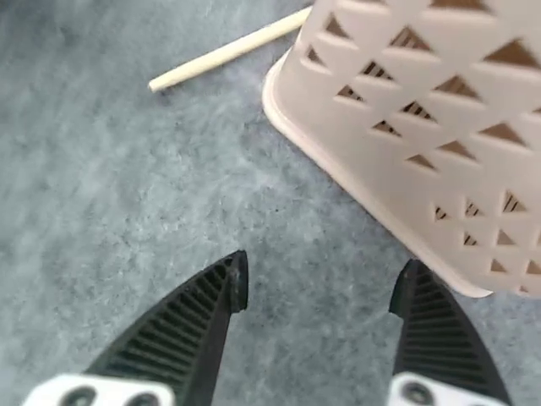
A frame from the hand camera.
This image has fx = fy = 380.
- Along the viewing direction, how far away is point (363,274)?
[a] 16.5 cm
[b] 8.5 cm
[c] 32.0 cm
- [a] 16.5 cm
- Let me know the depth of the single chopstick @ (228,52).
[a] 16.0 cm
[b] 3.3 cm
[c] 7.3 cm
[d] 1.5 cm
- [a] 16.0 cm
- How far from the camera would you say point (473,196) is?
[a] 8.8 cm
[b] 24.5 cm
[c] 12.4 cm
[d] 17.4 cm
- [c] 12.4 cm
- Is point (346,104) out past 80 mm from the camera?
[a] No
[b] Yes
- [b] Yes
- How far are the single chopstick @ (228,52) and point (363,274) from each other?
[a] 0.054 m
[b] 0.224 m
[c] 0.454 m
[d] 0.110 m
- [d] 0.110 m
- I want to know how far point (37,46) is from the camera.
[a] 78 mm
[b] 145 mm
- [b] 145 mm
